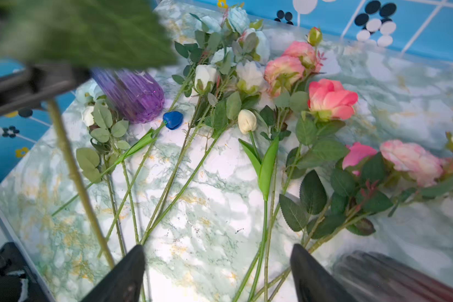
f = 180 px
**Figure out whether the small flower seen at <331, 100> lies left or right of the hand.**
right

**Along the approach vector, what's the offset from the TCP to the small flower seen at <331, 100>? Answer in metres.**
0.244 metres

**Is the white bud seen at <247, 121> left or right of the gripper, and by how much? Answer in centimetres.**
right: 6.3 centimetres

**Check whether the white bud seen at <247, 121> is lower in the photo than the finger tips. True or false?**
false

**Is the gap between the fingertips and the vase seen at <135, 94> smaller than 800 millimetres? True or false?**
true

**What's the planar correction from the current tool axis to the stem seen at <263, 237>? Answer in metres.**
right: 0.080 metres; down: 0.160 metres

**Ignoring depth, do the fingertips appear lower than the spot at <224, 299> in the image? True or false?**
false

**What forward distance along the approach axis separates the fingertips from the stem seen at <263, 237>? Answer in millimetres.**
143 millimetres

